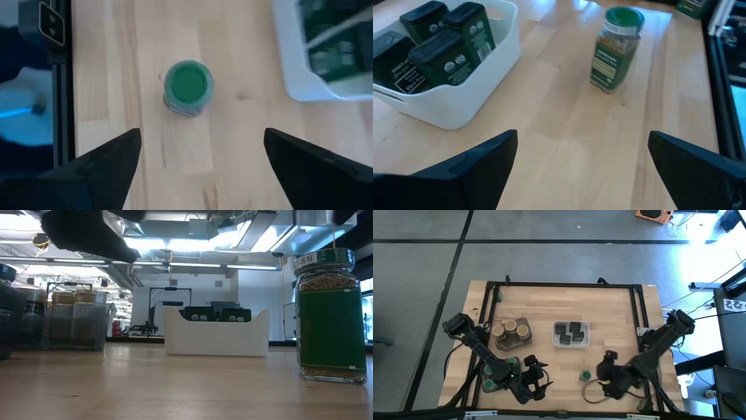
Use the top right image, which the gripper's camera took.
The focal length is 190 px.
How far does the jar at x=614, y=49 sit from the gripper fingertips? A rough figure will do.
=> 6 in
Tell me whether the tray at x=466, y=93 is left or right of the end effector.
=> left
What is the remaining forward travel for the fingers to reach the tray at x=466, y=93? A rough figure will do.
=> 5 in
